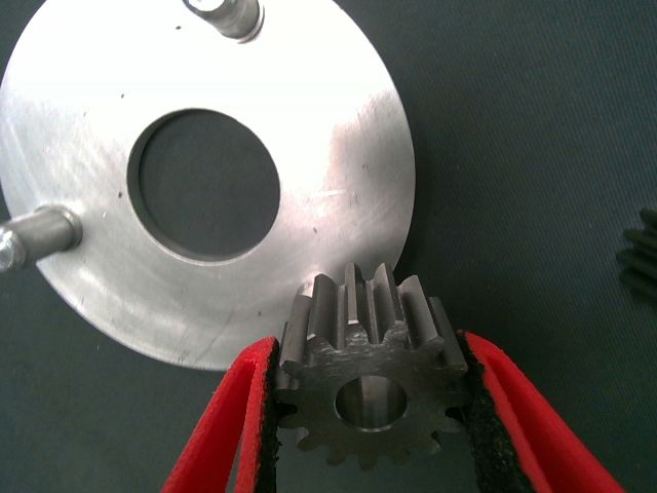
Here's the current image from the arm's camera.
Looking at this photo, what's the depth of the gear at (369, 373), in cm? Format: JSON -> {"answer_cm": 7.8}
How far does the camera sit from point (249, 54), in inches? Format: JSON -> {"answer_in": 4.3}
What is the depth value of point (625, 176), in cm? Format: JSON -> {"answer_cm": 12.3}
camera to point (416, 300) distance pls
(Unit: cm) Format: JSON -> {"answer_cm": 8.9}
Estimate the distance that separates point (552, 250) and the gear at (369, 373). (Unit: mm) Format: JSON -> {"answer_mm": 88}
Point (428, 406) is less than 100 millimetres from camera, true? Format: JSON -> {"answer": true}
